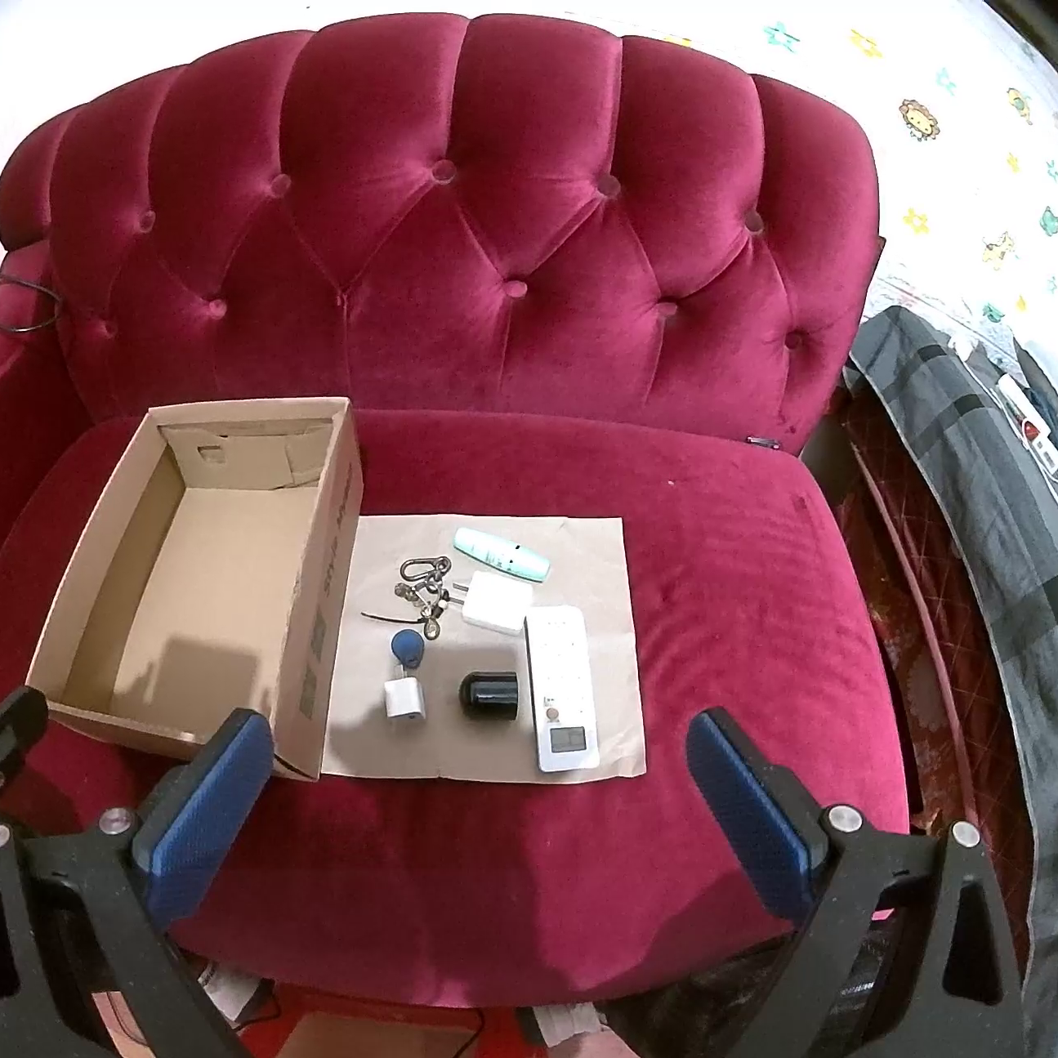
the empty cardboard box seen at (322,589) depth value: 34.9 cm
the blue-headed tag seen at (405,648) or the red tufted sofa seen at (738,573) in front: The blue-headed tag
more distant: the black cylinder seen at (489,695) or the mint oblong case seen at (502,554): The mint oblong case
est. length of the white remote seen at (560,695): 13.4 cm
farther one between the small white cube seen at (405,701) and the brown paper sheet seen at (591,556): The brown paper sheet
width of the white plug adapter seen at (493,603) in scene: 5.1 cm
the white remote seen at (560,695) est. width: 5.0 cm
